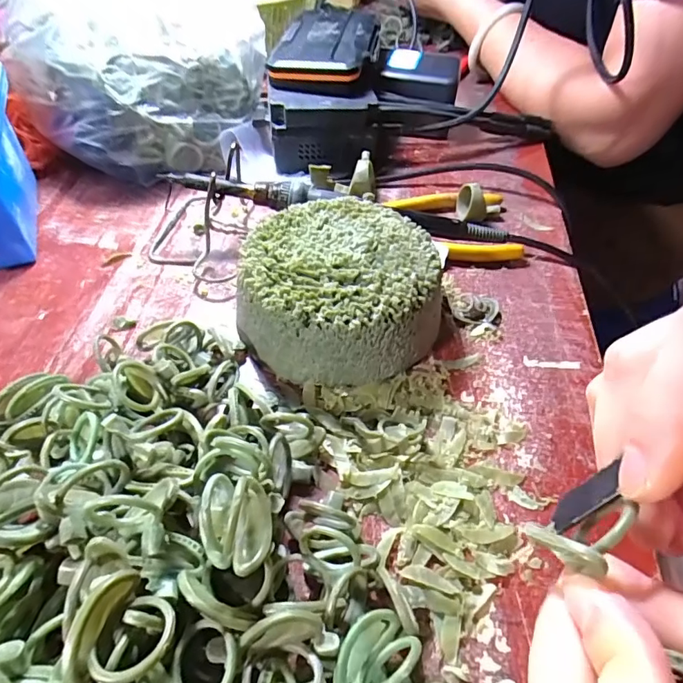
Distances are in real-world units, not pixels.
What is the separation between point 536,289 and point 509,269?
0.071ft

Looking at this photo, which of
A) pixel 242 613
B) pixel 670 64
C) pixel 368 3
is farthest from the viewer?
pixel 368 3

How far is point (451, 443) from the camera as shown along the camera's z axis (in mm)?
212

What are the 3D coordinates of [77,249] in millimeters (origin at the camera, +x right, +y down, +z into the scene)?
(-169, -59, 303)

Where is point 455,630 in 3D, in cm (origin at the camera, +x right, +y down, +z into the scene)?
(4.0, 10.0, 16.4)

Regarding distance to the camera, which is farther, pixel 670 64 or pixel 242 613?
pixel 670 64

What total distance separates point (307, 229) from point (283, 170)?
13.4cm

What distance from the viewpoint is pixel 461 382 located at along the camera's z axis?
238mm

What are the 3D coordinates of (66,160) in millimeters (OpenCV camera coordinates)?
(-210, -138, 363)

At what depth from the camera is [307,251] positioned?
9.20 inches

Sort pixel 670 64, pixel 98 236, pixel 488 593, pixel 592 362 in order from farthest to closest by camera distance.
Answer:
pixel 670 64 > pixel 98 236 > pixel 592 362 > pixel 488 593

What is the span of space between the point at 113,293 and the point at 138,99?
13.3 cm

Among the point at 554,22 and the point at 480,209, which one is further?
the point at 554,22

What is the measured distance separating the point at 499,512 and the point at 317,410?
89 millimetres

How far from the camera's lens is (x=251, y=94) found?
1.212 feet

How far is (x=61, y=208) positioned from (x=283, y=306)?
0.23 meters

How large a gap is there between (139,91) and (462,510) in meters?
0.32

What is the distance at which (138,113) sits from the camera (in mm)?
312

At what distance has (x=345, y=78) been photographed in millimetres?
337

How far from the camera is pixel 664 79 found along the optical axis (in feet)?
1.18

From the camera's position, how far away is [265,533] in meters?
0.15

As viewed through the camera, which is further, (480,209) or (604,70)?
(604,70)

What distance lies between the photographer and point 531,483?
7.98 inches
